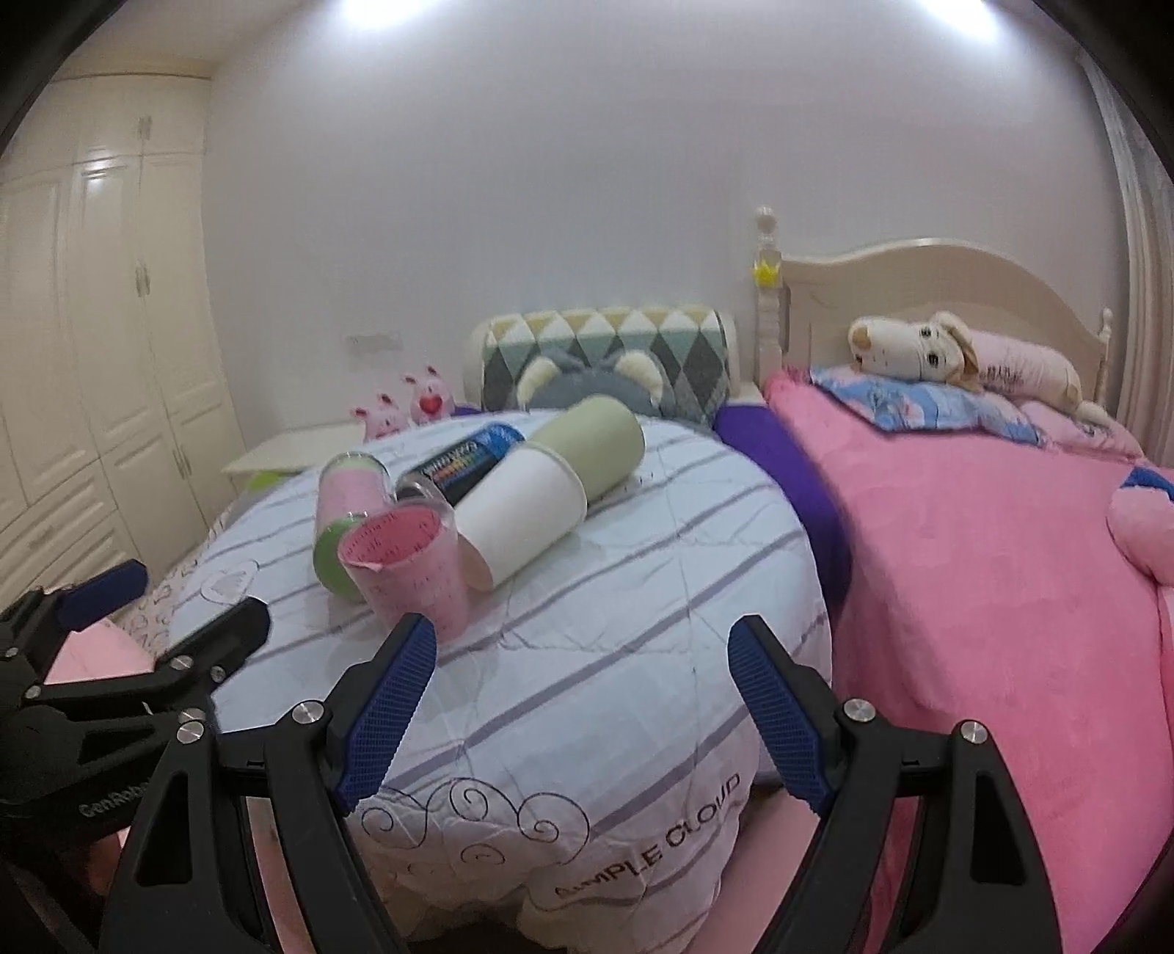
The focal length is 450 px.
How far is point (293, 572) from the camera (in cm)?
30.9
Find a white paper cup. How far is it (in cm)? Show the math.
Location: (527, 501)
Edges: (483, 479), (540, 553)
Size in the image = sqrt((540 - 483)^2 + (553 - 479)^2) = 93 px
Physical size ≈ 6.0 cm
Distance from the camera = focal length * physical size / size in the image = 450 * 6.0 / 93 = 29.0 cm
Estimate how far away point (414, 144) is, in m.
1.04
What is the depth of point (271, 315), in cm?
142.1
